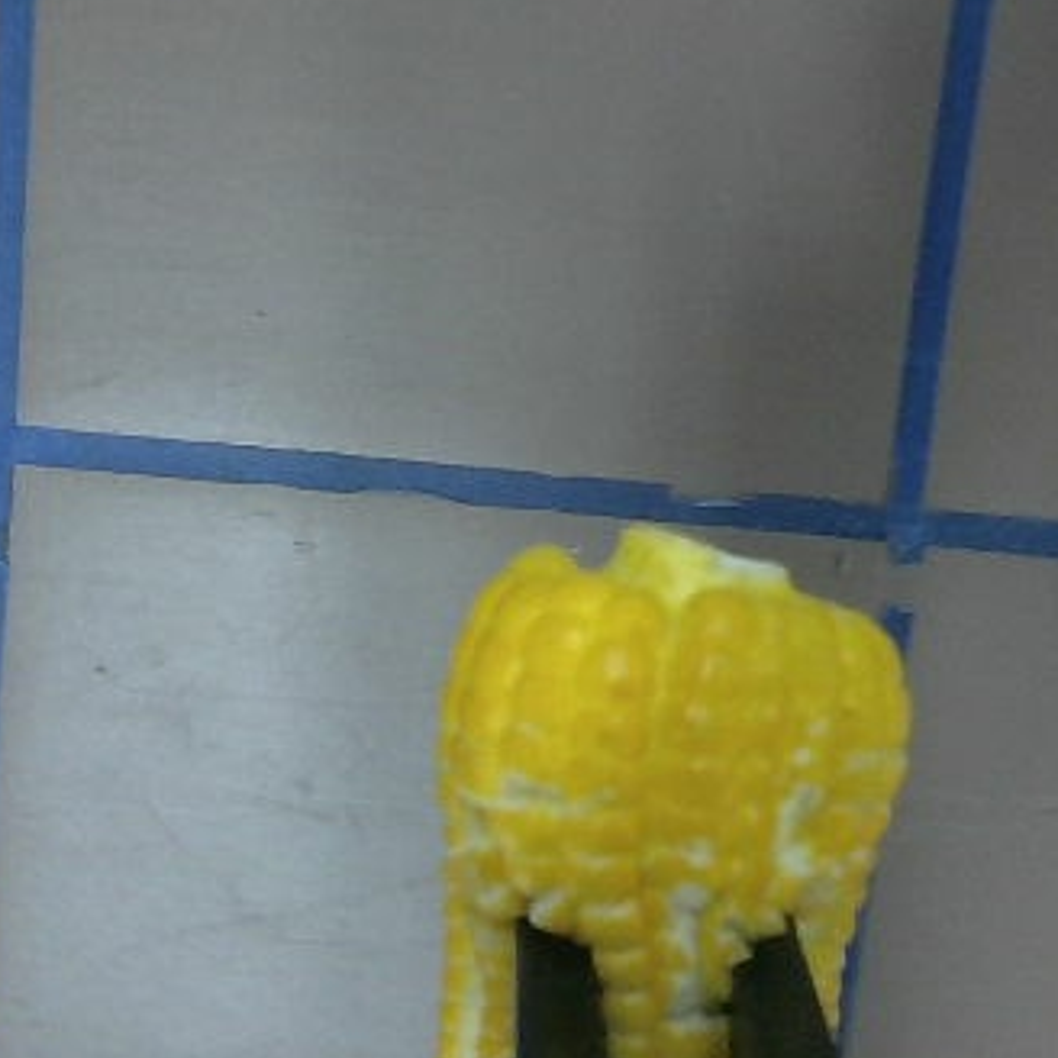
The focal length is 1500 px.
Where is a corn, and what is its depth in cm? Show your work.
Pixel: (672, 730)
Edge pixels: (447, 832), (845, 940)
Size in the image = √((845 - 447)² + (940 - 832)²) = 412 px
Physical size ≈ 4.2 cm
Distance = focal length · physical size / size in the image = 1500 · 4.2 / 412 = 15.3 cm
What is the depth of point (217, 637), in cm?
39.2
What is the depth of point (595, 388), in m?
0.385
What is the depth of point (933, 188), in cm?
37.9
